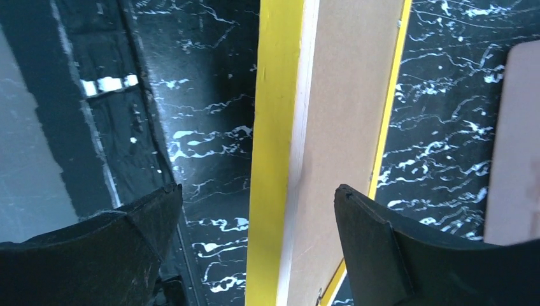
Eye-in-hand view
Compute the depth of the spot at pixel (525, 156) in camera coordinates. I need it in inches. Return JSON.
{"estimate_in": 16.6}
Out of the spot at pixel (127, 94) and the spot at pixel (431, 233), which is closer in? Return JSON.
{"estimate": "spot at pixel (431, 233)"}
Is the spot at pixel (468, 139) farther from the camera than the spot at pixel (83, 118)? Return JSON.
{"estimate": true}
Report the depth value at the spot at pixel (485, 48). I need it in inches. Return JSON.
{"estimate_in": 16.6}
In three-dimensional space, how far apart are the spot at pixel (127, 94) and the spot at pixel (468, 139) in inches? Return JSON.
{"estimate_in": 20.9}
From the spot at pixel (83, 118), how far is the spot at pixel (42, 239) in inches? Return JSON.
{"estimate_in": 12.2}
